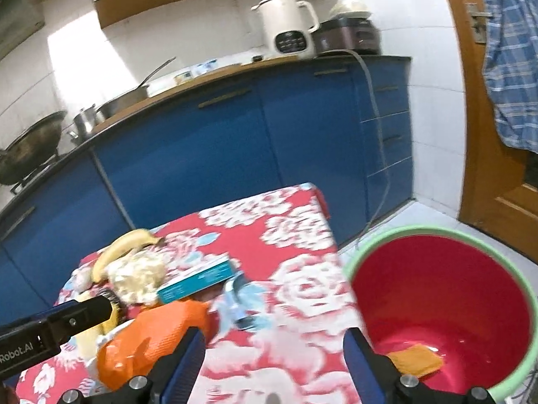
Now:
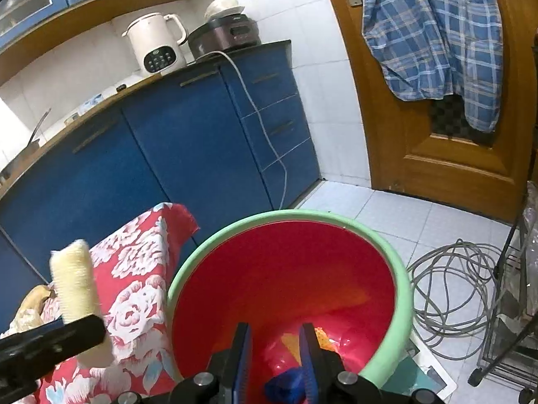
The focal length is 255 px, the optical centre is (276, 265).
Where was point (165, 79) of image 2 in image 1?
[300, 63]
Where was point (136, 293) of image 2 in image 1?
[311, 266]
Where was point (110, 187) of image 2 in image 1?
[228, 152]
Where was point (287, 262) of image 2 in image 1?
[431, 273]
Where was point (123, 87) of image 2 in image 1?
[259, 58]
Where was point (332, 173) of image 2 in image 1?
[424, 195]
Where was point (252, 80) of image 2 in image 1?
[375, 88]
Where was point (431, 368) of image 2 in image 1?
[501, 393]
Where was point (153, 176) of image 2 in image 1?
[272, 154]
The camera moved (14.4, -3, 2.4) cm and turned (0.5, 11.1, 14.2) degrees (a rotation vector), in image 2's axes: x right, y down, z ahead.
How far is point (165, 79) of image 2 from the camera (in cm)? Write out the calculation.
Same point in image 1: (300, 63)
Lens distortion: too large to triangulate
Depth by eye ≈ 56.5 cm
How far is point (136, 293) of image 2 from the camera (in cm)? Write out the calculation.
Same point in image 1: (311, 266)
Lens distortion: too large to triangulate
Depth by eye ≈ 25.9 cm
